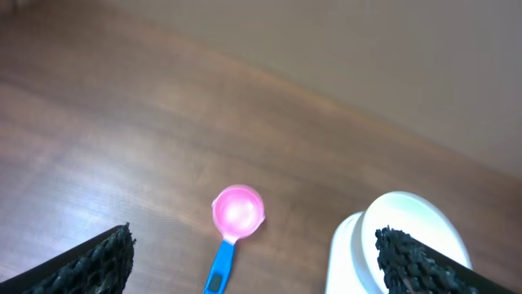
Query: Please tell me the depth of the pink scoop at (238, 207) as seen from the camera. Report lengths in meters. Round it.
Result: 0.42 meters
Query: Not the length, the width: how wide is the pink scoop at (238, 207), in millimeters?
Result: 75 millimeters
